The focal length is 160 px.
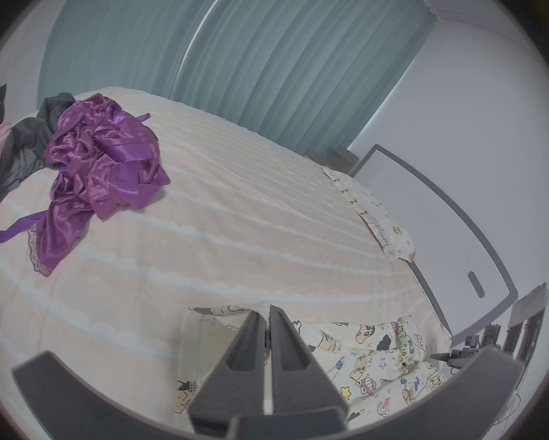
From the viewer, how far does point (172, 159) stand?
0.313m

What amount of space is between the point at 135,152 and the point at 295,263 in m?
0.330

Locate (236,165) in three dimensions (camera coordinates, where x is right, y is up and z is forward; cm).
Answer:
(-11.1, 16.4, 45.4)

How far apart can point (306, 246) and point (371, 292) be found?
8.76 inches

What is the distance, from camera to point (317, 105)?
3.896ft

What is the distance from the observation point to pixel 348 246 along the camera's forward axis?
0.458 metres

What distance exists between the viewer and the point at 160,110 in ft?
1.672

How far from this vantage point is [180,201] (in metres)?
0.242

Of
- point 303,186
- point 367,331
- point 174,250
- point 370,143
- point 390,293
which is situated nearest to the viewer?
point 174,250

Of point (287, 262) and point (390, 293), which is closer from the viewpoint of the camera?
point (287, 262)

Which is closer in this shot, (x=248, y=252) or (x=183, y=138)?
(x=248, y=252)

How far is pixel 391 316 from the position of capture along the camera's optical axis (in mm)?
323

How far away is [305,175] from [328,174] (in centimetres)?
34.8

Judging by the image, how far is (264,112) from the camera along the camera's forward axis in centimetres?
115.0

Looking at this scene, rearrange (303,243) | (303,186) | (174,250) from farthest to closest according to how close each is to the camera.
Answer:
(303,186), (303,243), (174,250)

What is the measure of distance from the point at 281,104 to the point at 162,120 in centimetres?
100.0

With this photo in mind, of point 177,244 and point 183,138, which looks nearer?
point 177,244

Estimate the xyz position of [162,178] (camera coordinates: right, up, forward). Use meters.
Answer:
(-0.178, 0.067, 0.216)

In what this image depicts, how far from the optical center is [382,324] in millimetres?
278

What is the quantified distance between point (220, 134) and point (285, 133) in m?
0.888

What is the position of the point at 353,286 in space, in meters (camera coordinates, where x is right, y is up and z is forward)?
(0.182, -0.150, 0.325)

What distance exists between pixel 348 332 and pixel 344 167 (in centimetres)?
147.2

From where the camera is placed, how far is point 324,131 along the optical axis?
1.422 metres
